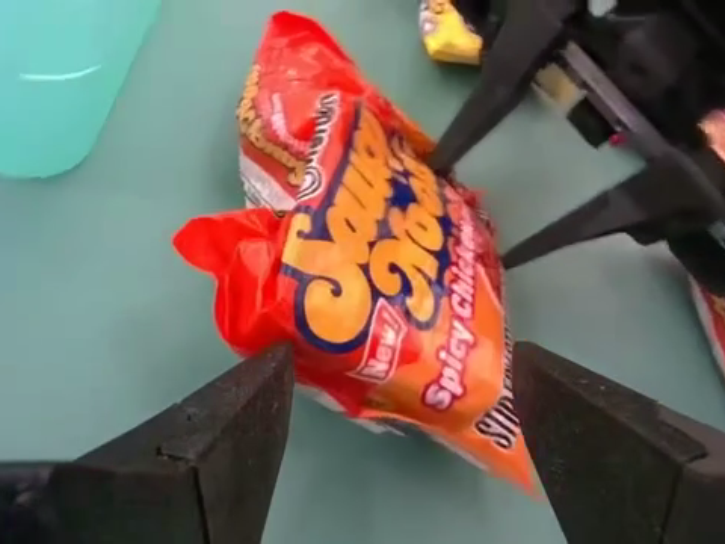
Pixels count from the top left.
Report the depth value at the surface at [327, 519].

Depth: 0.133 meters.

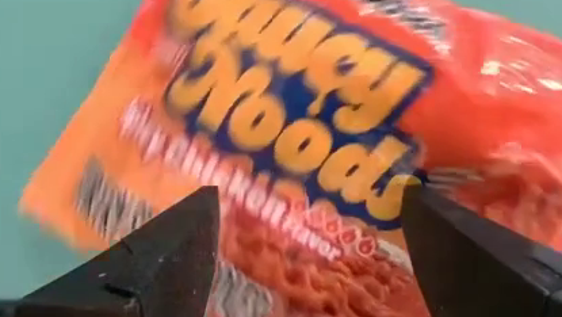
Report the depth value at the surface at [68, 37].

Depth: 0.163 meters.

